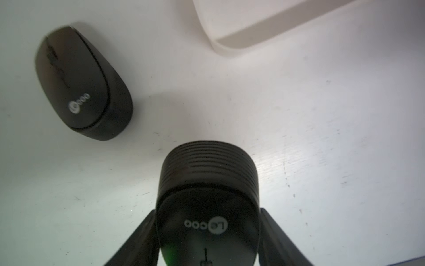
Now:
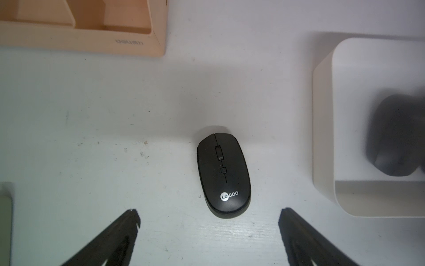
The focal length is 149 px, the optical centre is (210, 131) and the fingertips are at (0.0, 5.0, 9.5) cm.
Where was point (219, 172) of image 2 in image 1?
[58, 79]
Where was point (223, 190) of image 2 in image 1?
[69, 99]
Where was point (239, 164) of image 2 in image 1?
[78, 56]
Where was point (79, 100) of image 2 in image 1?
out of view
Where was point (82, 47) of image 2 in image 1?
out of view
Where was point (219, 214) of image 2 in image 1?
[90, 133]
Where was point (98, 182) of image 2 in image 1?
out of view
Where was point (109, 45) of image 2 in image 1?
out of view
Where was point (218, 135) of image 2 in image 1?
[50, 36]
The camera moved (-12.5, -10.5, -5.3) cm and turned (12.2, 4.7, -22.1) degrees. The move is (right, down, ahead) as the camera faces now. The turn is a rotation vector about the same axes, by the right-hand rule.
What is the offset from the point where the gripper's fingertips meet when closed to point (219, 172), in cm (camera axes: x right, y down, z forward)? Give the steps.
In image 1: (58, 79)
Lens distortion: small
Corrected for the turn = (58, 79) rotated by (-12.2, -4.7, 22.1) degrees = (72, 55)
Parallax in x = 72 - 219 = -147 px
Pixels from centre = 72 - 210 = -138 px
Depth = (focal length * move right - pixels from centre * move ahead) / parallax = (149 * (-12.5) - (-138) * (-5.3)) / (-147) = (-1862.5 - 731.4) / (-147) = -2593.9 / (-147) = 17.6 cm
Right of the camera: about 1.1 cm
Down from the camera: about 4.6 cm
From the fingertips = (right, down, depth) - fingertips = (1.1, 4.6, 17.6) - (0.0, 5.0, 9.5) = (1.1, -0.4, 8.1) cm
Is that point where the fingertips would close? no
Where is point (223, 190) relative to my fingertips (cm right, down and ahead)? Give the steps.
In image 1: (69, 99)
Lens distortion: small
Corrected for the turn = (69, 99) rotated by (-12.2, -4.7, 22.1) degrees = (72, 76)
Parallax in x = 72 - 223 = -151 px
Pixels from centre = 72 - 210 = -138 px
Depth = (focal length * move right - pixels from centre * move ahead) / parallax = (149 * (-12.5) - (-138) * (-5.3)) / (-151) = (-1862.5 - 731.4) / (-151) = -2593.9 / (-151) = 17.2 cm
Right of the camera: about 1.6 cm
Down from the camera: about 6.4 cm
From the fingertips = (right, down, depth) - fingertips = (1.6, 6.4, 17.2) - (0.0, 5.0, 9.5) = (1.6, 1.4, 7.7) cm
Is that point where the fingertips would close? no
